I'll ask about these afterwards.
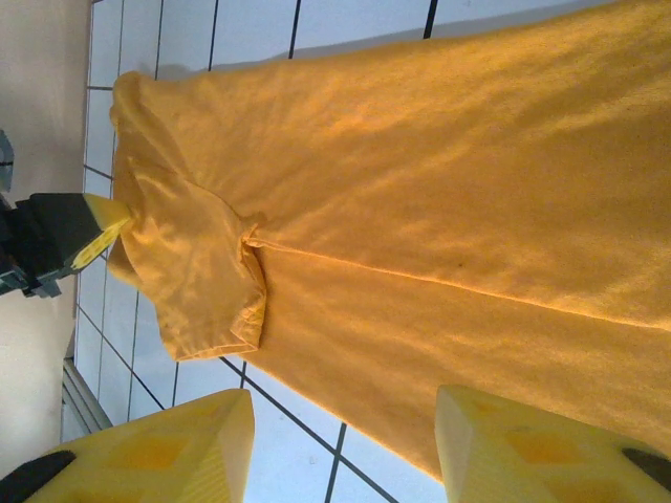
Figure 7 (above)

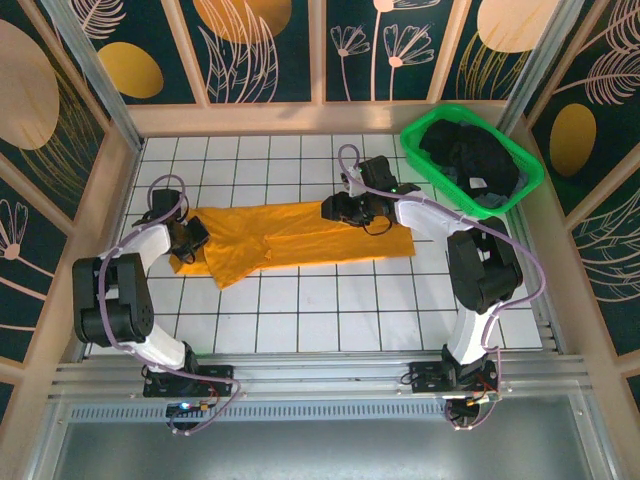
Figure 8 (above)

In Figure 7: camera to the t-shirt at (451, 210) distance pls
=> approximately 7 inches
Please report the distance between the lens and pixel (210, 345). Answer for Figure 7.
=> approximately 12 inches
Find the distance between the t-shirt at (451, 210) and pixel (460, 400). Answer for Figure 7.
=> approximately 5 inches
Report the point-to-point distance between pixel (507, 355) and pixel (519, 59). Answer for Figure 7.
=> approximately 5 inches
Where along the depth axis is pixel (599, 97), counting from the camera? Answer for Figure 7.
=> approximately 6 inches
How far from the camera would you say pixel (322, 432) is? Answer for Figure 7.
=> approximately 10 inches
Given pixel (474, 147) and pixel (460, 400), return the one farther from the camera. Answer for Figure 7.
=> pixel (474, 147)
